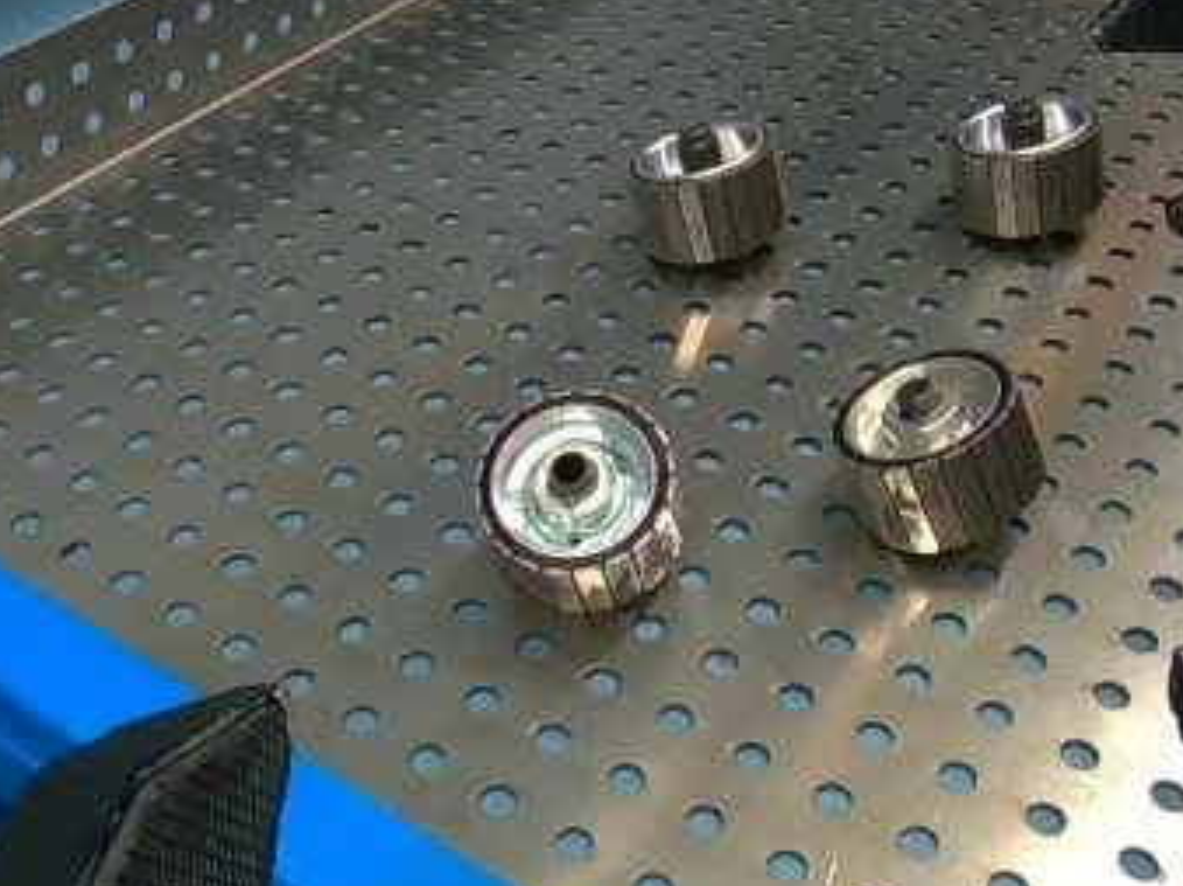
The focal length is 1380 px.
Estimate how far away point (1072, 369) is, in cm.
31.1
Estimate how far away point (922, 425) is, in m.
0.27
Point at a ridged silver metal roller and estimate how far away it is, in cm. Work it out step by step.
Location: (936, 443)
Edge pixels: (910, 363), (971, 545)
Apparent size = sqrt((971 - 910)^2 + (545 - 363)^2) = 192 px
True size ≈ 4.0 cm
Distance from the camera = focal length * true size / apparent size = 1380 * 4.0 / 192 = 28.8 cm
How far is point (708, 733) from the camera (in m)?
0.24
